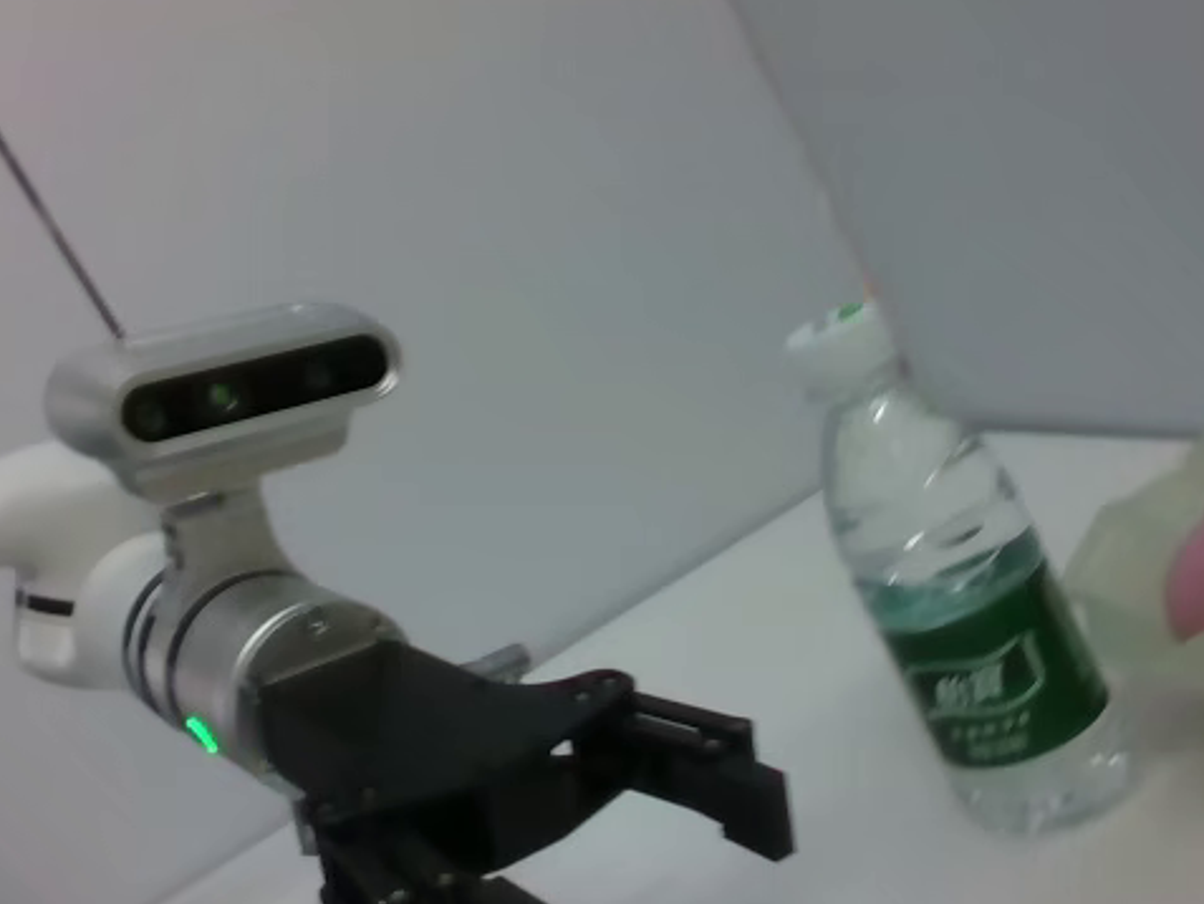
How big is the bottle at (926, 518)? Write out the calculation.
Physical size ≈ 17.9 cm
Opposite edges: (834, 315), (1066, 825)
Size in pixels = sqrt((1066 - 834)^2 + (825 - 315)^2) = 560 px
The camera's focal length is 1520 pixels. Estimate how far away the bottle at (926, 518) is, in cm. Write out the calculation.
Distance = focal length * physical size / size in pixels = 1520 * 17.9 / 560 = 48.6 cm
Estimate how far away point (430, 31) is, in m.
0.85
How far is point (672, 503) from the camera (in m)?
0.93
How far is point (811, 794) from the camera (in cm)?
59.2
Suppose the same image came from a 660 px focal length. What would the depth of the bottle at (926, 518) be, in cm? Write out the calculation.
Distance = focal length * physical size / size in pixels = 660 * 17.9 / 560 = 21.1 cm
